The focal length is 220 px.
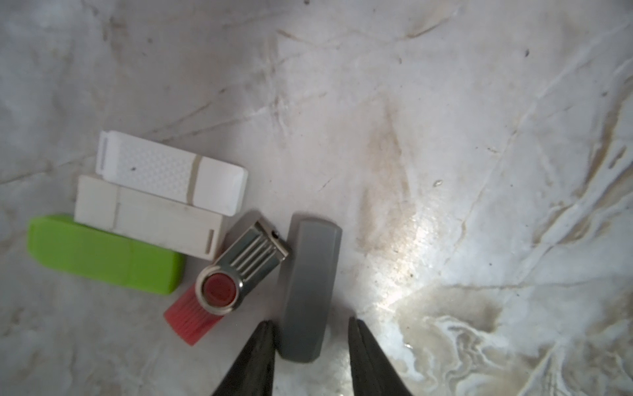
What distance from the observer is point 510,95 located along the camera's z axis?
0.08 m

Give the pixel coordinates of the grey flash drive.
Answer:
(308,284)

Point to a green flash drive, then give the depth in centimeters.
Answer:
(102, 254), 7.8 centimeters

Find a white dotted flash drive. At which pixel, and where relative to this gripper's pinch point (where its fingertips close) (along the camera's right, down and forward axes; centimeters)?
[164,167], offset (-5.1, -6.2, -2.0)

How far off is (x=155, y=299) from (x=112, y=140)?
0.188ft

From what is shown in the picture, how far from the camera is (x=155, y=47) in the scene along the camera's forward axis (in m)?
0.08

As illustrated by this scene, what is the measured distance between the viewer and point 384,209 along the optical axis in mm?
87

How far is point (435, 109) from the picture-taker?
84 millimetres

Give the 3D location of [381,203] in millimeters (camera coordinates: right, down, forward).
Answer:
(27, 0, 87)

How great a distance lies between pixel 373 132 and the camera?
0.08 metres

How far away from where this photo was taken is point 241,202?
0.08 metres

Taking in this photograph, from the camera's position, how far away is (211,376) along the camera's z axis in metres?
0.09

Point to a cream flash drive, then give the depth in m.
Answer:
[147,216], 0.077 m

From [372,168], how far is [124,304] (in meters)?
0.11

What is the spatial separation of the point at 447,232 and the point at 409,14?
0.08 metres

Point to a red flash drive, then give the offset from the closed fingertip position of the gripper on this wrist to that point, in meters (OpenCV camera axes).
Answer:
[192,319], offset (-0.045, -0.010, -0.013)

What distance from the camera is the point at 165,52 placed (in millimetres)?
79

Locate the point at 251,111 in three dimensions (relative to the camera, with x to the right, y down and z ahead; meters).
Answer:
(-0.023, -0.032, 0.082)

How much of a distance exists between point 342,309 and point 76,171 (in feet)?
0.37
